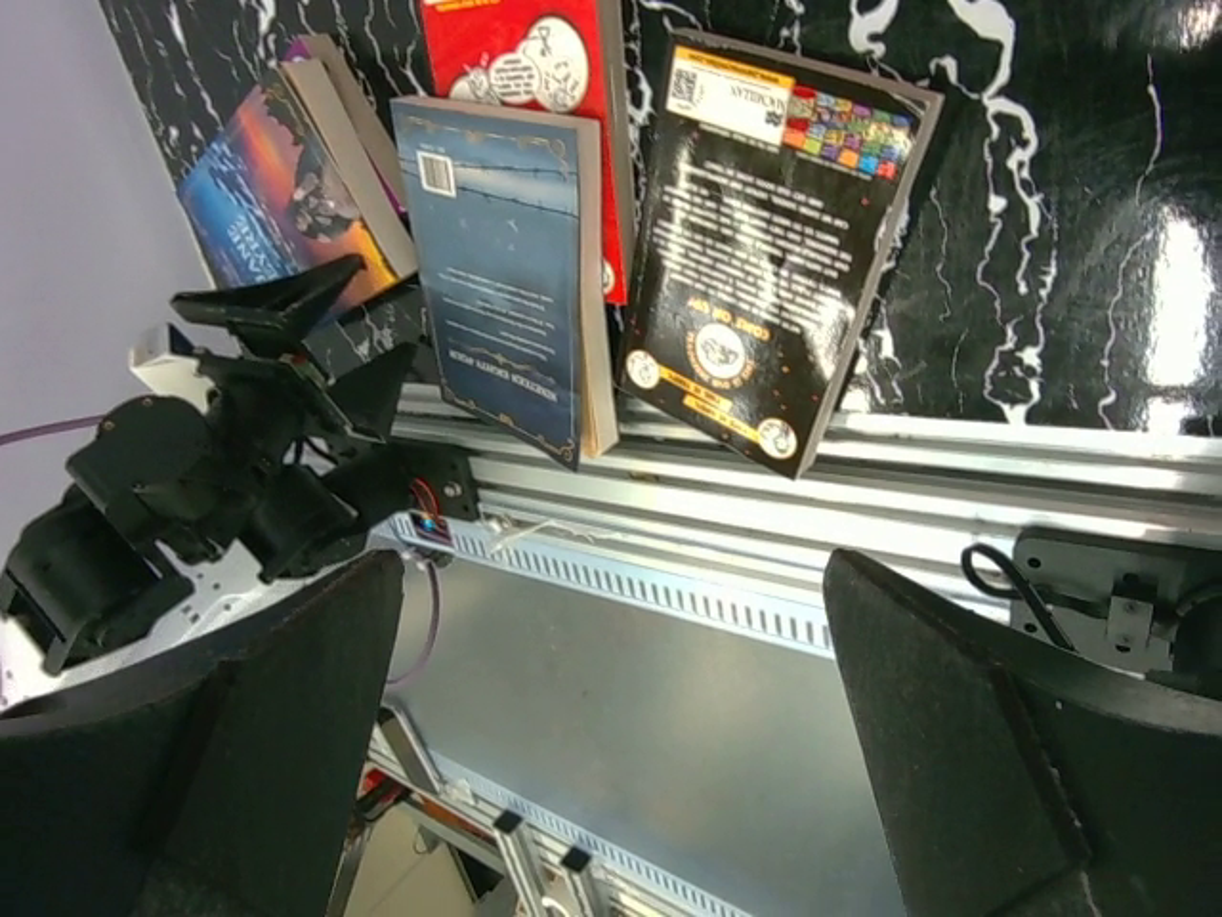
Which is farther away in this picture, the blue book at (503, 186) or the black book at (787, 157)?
the blue book
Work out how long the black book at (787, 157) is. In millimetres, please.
194 millimetres
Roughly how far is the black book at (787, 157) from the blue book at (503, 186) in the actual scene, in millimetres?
165 millimetres
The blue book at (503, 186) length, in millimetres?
207 millimetres
